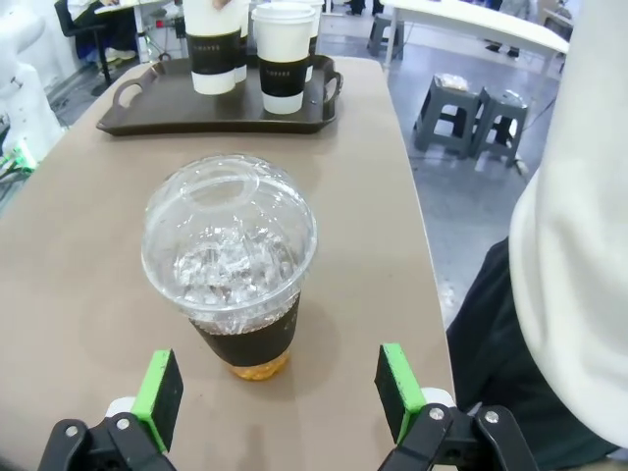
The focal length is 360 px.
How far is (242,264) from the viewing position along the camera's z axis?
15.1 cm

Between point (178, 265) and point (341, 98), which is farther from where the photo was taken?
point (341, 98)

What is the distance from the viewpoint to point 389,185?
0.43 meters

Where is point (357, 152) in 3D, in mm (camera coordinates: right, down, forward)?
(59, -127, 476)

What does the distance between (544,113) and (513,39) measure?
5.510ft

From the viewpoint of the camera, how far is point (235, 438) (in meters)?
0.24

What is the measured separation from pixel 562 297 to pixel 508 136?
85.15 inches

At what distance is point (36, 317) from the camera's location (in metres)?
0.29

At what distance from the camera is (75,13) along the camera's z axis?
6.166ft

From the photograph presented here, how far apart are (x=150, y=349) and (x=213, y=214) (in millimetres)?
194

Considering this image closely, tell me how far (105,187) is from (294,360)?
1.123ft

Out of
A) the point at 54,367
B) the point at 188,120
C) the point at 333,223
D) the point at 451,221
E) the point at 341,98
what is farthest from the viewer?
the point at 451,221

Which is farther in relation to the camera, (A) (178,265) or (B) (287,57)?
(B) (287,57)

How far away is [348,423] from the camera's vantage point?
9.80 inches

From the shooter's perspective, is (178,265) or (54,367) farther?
(54,367)

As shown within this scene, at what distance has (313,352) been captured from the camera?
288mm

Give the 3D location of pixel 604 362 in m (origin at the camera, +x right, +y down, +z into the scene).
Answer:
(0.232, 0.094, 0.205)

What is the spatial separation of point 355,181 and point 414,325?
7.95 inches

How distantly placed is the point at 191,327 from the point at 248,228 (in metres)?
0.18

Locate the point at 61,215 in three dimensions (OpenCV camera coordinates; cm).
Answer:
(-33.1, -3.9, 38.3)

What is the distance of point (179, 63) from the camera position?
0.64 metres

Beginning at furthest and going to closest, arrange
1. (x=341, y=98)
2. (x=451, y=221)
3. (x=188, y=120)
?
1. (x=451, y=221)
2. (x=341, y=98)
3. (x=188, y=120)

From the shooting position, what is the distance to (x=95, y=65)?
2951mm
